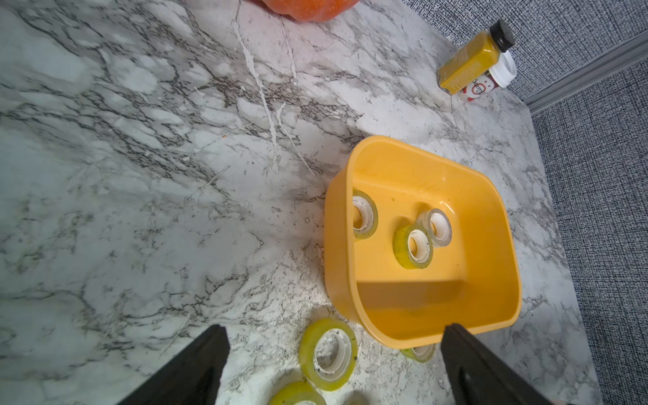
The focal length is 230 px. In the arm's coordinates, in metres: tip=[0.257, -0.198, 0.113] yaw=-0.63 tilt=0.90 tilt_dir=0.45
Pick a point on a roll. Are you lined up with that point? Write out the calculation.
Roll: at (329, 377)
Where the gripper would land if it went straight down: (265, 309)
Gap right in the image ≈ 0.049 m
Gap up in the image ≈ -0.047 m
Image right, in the arm's axes = (cos(yaw), sin(yaw)) = (cos(-0.63), sin(-0.63)) = (0.808, -0.589)
Image up, in the arm's axes = (-sin(yaw), cos(yaw)) = (0.589, 0.808)
Move = gap right × image right + gap up × image up = 0.049 × (0.808, -0.589) + (-0.047) × (0.589, 0.808) = (0.012, -0.067) m
New position = tip + move = (0.257, -0.198) + (0.012, -0.067) = (0.269, -0.265) m
Length of the move = √(0.012² + (-0.067)²) = 0.068 m
Lined up (within 0.02 m)? 0.068 ≥ 0.02, so no
